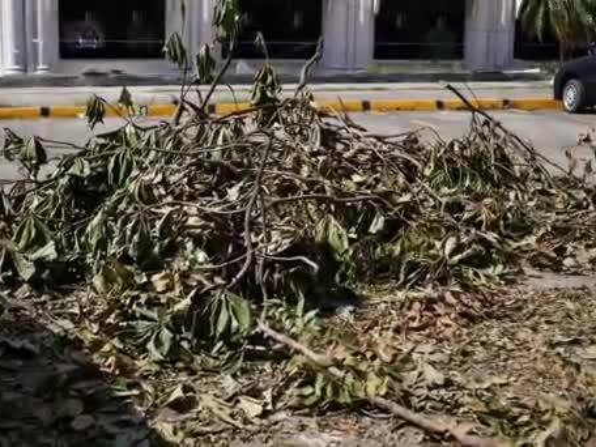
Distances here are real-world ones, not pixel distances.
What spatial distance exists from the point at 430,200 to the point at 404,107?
1214 centimetres

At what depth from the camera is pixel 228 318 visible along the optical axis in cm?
518

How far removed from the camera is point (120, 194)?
6.39 m

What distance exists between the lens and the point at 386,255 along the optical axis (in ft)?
21.5

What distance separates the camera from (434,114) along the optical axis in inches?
723

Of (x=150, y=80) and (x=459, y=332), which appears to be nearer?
(x=459, y=332)

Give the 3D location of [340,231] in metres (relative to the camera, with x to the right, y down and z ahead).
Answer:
(0.24, 0.05, 6.22)

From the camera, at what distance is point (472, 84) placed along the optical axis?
24292 mm

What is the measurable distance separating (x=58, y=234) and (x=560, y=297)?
9.67 ft

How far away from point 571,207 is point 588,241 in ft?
1.68

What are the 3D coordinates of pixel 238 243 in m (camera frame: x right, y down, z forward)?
(-0.32, 0.11, 5.96)

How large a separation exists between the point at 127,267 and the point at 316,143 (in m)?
1.83

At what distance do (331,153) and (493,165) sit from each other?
1.39 metres

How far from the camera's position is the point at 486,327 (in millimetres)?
5808

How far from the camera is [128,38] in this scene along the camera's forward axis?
2436 centimetres

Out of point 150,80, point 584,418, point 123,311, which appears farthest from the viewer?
point 150,80

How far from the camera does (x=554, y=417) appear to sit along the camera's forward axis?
443 centimetres

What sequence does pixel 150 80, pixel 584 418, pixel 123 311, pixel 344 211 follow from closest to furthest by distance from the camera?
pixel 584 418
pixel 123 311
pixel 344 211
pixel 150 80

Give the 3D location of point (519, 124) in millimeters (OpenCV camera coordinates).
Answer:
(3341, -1489, 16679)

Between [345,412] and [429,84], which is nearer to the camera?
[345,412]

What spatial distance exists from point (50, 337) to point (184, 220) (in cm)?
105

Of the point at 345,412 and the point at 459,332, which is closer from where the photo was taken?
the point at 345,412

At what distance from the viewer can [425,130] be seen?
8309 mm
